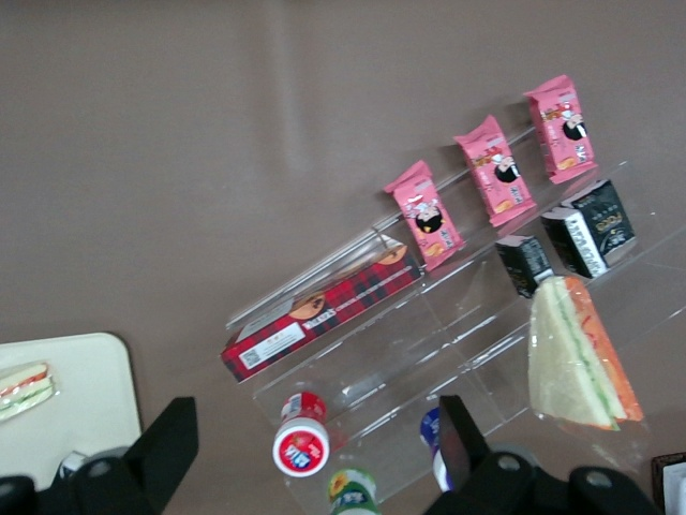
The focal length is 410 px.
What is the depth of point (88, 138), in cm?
53.0
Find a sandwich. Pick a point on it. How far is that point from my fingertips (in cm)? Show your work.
Where the fingertips would meet: pixel (321, 400), depth ≈ 15.5 cm
Sandwich: pixel (580, 385), depth ≈ 34.8 cm
Forward = object depth - fingertip depth = 34.8 - 15.5 = 19.3 cm
Right of the fingertips ≈ 20.7 cm
Down from the fingertips ≈ 5.5 cm
Distance = √(forward² + right² + down²) = √(19.3² + 20.7² + 5.5²) = 28.8 cm
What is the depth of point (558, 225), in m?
0.442
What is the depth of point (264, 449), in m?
0.579
